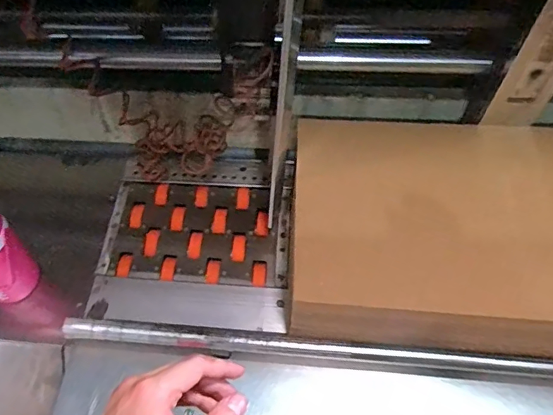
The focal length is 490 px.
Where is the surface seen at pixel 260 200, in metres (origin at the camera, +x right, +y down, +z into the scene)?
(-0.039, -0.017, 1.144)

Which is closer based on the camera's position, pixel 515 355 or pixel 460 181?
pixel 515 355

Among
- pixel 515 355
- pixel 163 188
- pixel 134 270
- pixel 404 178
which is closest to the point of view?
pixel 515 355

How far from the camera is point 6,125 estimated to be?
3.905 feet

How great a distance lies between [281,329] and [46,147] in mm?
810

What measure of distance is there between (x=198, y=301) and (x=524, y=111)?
2.406 feet

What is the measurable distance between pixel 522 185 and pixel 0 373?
1.098m

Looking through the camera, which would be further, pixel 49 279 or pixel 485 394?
pixel 49 279

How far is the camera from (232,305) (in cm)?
100.9

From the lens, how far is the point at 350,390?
33.00 inches

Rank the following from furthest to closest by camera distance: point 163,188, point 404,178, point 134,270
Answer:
point 163,188 > point 134,270 > point 404,178

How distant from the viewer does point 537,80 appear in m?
0.928

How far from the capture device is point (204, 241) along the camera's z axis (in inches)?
42.51

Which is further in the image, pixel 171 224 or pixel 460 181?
pixel 171 224

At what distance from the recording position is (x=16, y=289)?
0.966 metres

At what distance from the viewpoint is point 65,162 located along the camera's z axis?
1.294m

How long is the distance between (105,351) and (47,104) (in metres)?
0.683

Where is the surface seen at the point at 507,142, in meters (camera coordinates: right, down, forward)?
(0.419, -0.120, 0.951)

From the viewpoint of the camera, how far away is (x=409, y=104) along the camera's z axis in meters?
1.108

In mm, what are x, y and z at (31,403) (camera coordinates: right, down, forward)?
(-535, 429, 1020)

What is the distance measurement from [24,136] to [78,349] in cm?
66.9

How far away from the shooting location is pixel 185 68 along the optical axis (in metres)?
1.195

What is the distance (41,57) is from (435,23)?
0.905 m
